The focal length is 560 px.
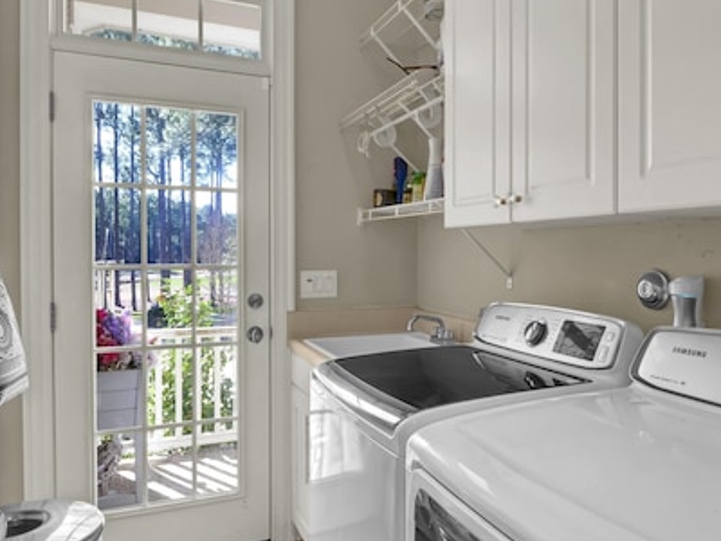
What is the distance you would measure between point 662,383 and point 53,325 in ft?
6.94

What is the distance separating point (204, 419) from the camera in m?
2.47

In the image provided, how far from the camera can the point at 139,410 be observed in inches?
94.1

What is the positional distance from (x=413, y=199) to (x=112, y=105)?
4.12ft

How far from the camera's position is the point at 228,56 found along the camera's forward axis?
2429 millimetres

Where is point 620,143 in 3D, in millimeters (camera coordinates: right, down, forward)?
(518, -253, 1061)

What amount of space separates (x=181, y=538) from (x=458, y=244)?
1.67 m

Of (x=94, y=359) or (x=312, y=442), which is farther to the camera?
(x=94, y=359)

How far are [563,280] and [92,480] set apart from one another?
194 centimetres

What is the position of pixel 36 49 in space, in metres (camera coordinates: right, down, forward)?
(-1.19, -0.82, 2.17)

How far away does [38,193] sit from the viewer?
2.20 metres

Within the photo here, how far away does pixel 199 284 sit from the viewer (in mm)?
2441

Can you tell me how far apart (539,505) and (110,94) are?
7.28ft

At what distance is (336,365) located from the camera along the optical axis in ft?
5.18

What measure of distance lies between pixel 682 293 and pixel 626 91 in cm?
50

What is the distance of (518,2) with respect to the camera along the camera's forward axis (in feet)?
4.50

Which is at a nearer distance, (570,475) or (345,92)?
(570,475)

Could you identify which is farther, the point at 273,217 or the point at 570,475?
the point at 273,217

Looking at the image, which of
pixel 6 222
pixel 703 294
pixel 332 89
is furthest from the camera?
pixel 332 89

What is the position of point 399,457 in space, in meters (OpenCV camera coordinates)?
(0.08, 0.37, 1.11)

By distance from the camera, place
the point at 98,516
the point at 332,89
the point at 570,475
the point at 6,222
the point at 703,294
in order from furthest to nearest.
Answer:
1. the point at 332,89
2. the point at 6,222
3. the point at 98,516
4. the point at 703,294
5. the point at 570,475

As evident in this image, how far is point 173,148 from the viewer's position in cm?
239

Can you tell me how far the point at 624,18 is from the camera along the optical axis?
3.41ft
